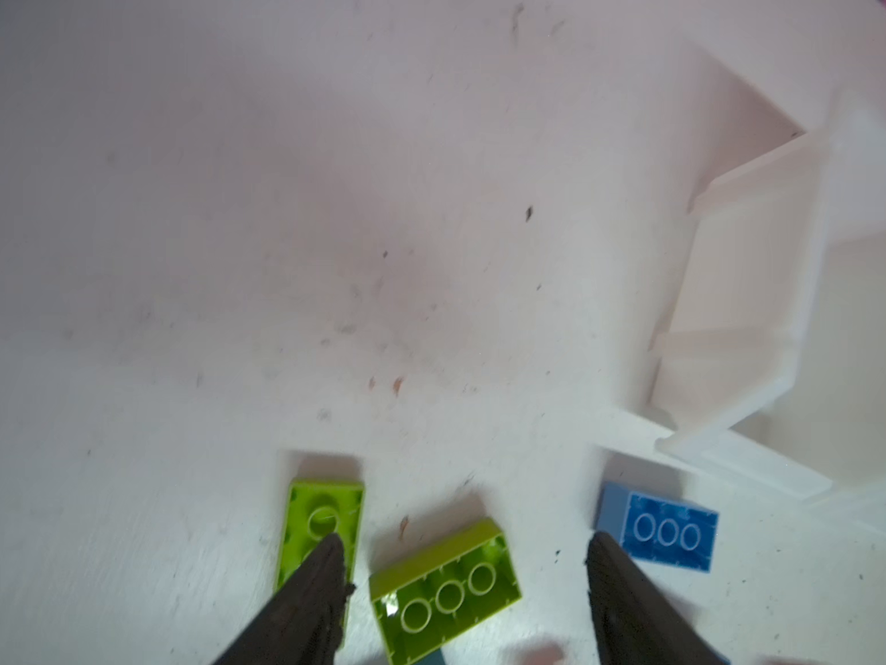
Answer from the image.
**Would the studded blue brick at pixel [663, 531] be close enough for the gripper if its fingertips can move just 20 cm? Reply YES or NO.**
YES

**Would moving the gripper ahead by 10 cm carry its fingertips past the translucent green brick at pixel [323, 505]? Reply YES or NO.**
YES

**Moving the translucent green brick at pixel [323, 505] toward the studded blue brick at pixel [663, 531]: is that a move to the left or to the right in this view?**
right

